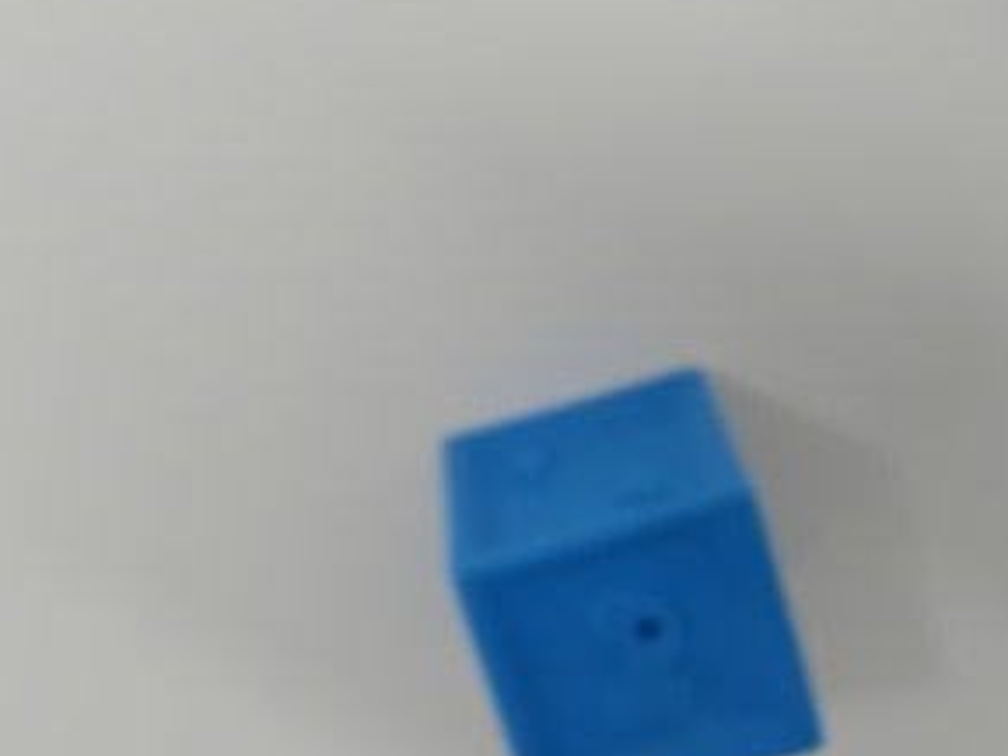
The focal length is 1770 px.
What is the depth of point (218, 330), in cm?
33.6
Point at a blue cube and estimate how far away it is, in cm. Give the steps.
Location: (607, 540)
Edge pixels: (475, 638), (768, 554)
Span in the image = sqrt((768 - 475)**2 + (638 - 554)**2) = 305 px
Actual span ~ 5.1 cm
Distance from the camera = focal length * actual span / span in the image = 1770 * 5.1 / 305 = 29.6 cm
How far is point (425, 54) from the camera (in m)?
0.319
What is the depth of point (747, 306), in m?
0.336
